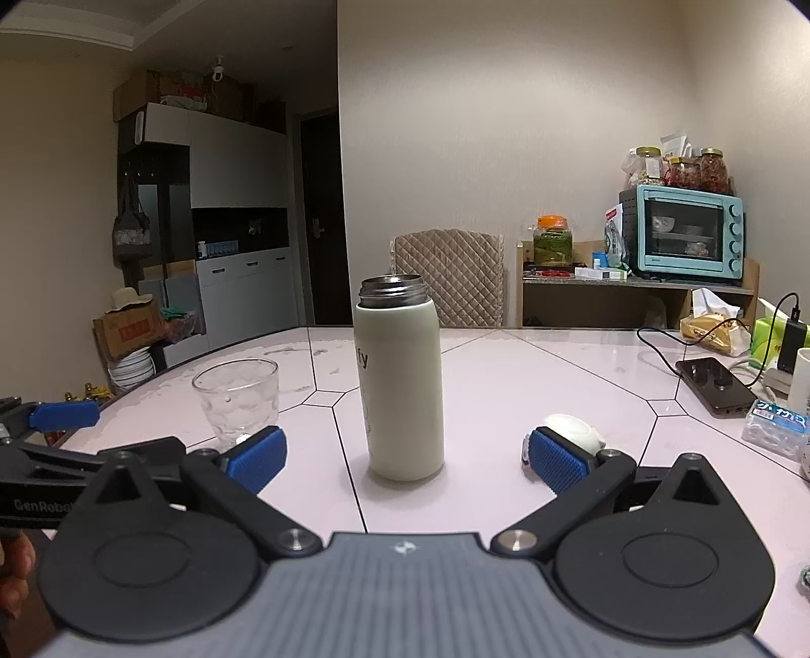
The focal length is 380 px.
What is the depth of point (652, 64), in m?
0.978
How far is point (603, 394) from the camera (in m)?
0.422
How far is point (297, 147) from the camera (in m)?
2.940
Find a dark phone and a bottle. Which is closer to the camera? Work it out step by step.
Dark phone: at (713, 382), depth ≈ 37.2 cm
Bottle: at (395, 314), depth ≈ 25.8 cm
Depths: 25.8 < 37.2
Closer: bottle
